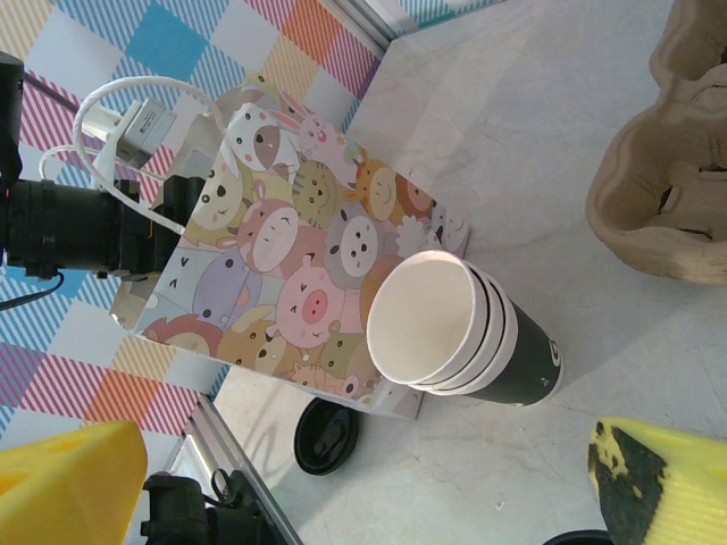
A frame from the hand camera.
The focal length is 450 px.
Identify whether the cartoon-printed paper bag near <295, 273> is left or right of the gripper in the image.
Left for the cartoon-printed paper bag near <295, 273>.
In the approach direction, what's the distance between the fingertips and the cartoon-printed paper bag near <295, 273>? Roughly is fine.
About 23cm.
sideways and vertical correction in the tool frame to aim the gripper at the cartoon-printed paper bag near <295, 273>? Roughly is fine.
It's 5cm left and 7cm down.
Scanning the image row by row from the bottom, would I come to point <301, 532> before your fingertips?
Yes.
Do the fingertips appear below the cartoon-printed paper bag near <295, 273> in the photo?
Yes.
